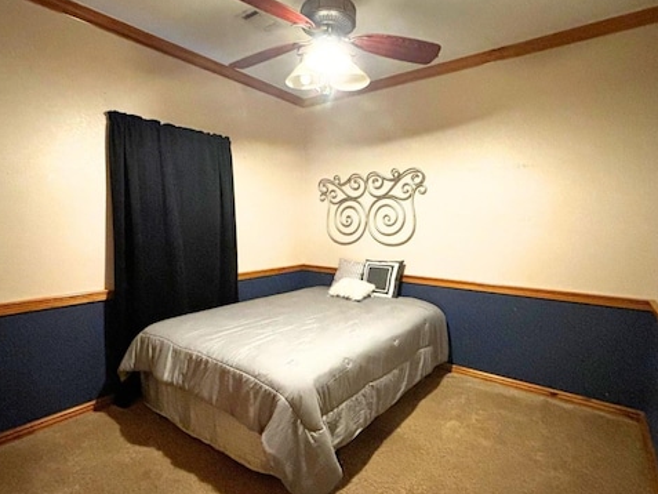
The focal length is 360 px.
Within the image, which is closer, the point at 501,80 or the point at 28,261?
the point at 28,261

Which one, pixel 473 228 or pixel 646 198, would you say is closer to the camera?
pixel 646 198

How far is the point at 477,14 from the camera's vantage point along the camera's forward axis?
224 cm

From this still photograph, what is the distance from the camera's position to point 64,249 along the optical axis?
2.20 metres

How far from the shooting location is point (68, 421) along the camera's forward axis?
85.5 inches

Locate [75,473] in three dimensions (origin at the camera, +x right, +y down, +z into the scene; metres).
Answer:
(-1.26, 1.13, 1.73)

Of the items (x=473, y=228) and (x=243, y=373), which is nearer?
(x=243, y=373)

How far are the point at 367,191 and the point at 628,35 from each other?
2.02 m

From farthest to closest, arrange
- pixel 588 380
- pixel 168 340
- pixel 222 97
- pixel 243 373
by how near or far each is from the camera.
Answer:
pixel 222 97 → pixel 588 380 → pixel 168 340 → pixel 243 373

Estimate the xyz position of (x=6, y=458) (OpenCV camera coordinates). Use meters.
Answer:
(-1.69, 1.11, 1.83)

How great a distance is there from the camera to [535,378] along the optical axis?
2.60 metres

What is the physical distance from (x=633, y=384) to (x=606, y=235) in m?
0.96

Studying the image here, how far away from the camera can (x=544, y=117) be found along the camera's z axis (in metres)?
2.55

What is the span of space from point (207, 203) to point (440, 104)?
6.76ft

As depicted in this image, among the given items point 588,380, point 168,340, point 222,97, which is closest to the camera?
point 168,340

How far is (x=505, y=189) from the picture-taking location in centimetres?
270

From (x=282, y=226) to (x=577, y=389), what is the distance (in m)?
2.79

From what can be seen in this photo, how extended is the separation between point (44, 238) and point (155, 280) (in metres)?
0.68

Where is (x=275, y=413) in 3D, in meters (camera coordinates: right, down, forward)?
(-0.23, 0.72, 1.53)

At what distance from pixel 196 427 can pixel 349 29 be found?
7.50 feet

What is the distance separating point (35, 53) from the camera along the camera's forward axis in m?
2.06

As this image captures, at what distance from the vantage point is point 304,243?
3927 mm

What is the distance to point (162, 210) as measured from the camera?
2.59 metres
